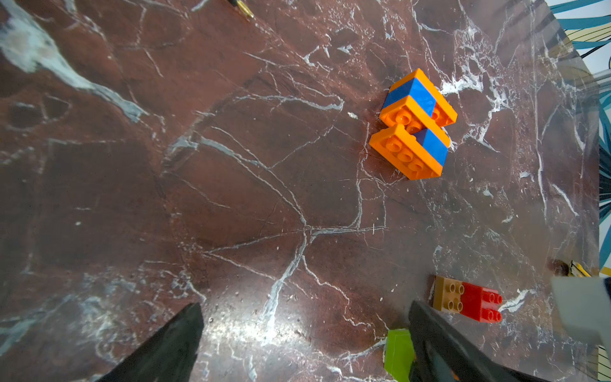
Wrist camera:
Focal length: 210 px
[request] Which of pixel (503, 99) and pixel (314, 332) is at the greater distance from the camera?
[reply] Pixel (503, 99)
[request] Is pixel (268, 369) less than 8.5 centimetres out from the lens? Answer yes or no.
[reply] No
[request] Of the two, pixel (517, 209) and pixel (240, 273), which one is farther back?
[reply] Pixel (517, 209)
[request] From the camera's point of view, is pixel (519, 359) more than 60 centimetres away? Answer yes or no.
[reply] No
